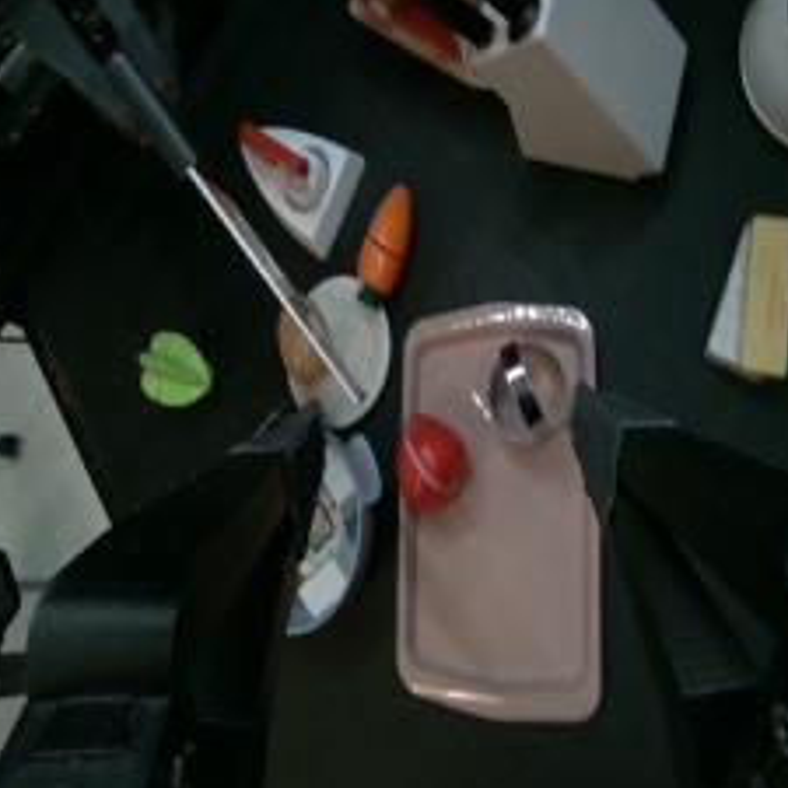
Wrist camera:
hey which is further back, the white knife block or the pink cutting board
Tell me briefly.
The pink cutting board is deeper.

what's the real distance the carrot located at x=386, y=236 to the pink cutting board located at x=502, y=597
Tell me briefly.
roughly 22.8 cm

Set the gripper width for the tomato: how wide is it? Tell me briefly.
It measures about 5.1 cm.

